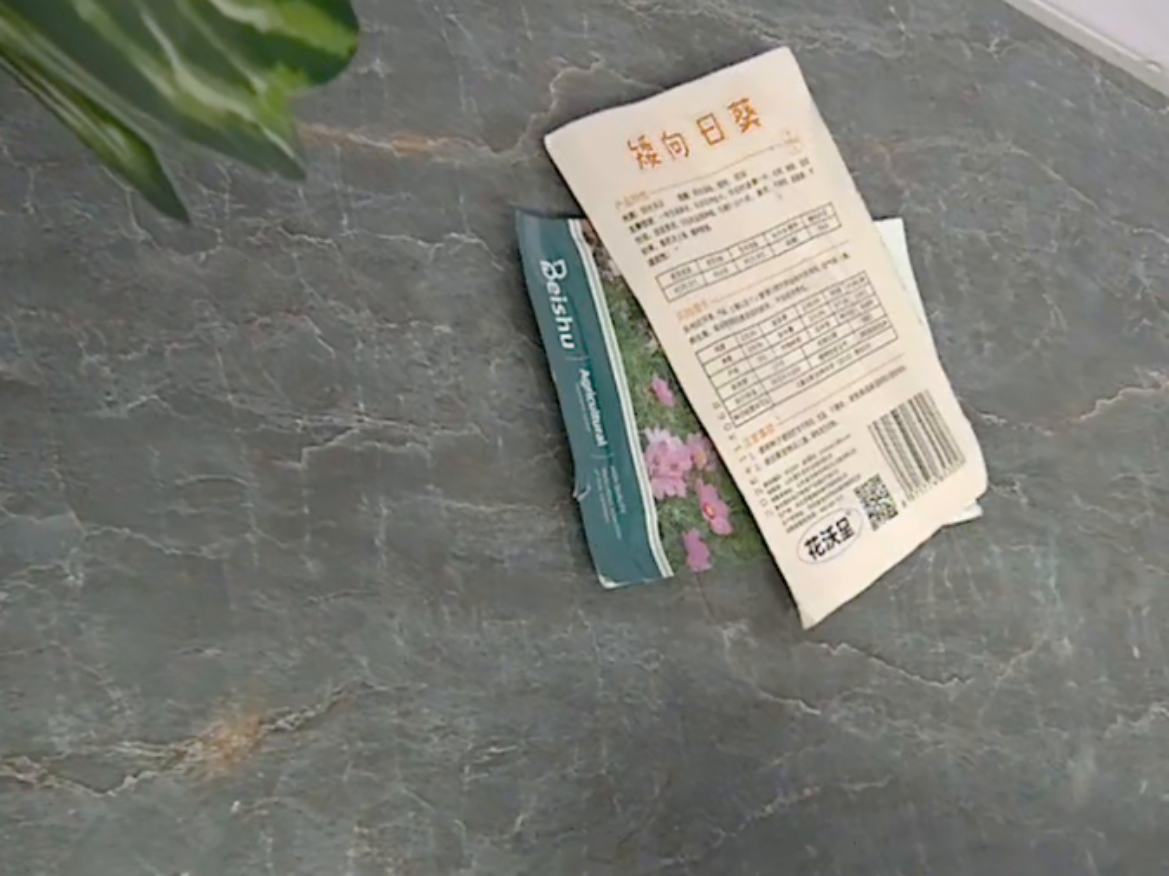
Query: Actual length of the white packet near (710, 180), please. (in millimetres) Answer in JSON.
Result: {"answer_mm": 171}
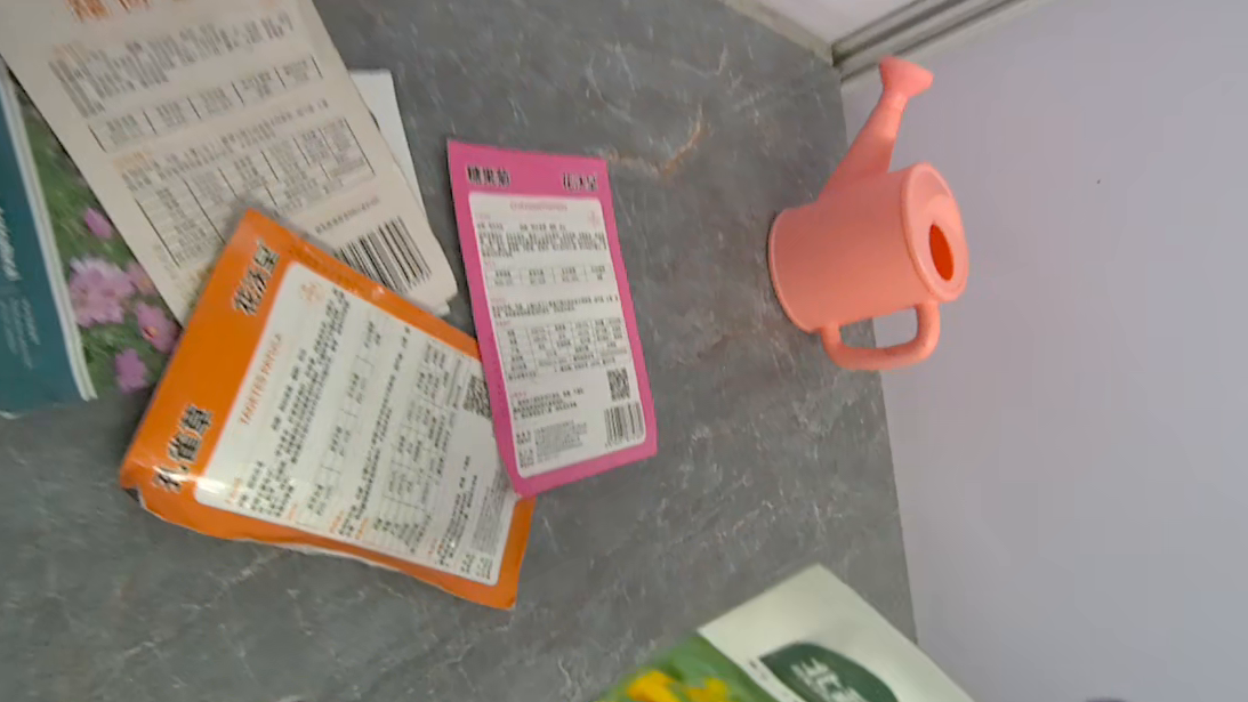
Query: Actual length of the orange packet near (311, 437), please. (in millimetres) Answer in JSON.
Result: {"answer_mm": 172}
